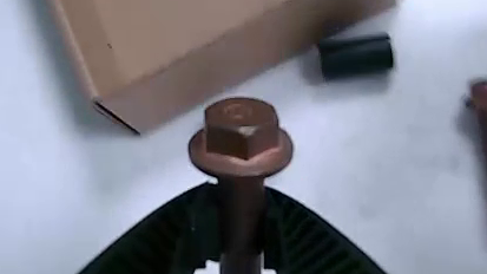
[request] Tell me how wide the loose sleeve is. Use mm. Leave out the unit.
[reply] 19
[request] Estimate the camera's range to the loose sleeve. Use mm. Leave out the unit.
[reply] 264
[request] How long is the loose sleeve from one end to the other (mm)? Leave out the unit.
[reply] 36
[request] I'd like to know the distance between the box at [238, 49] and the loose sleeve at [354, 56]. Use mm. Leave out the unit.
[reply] 57
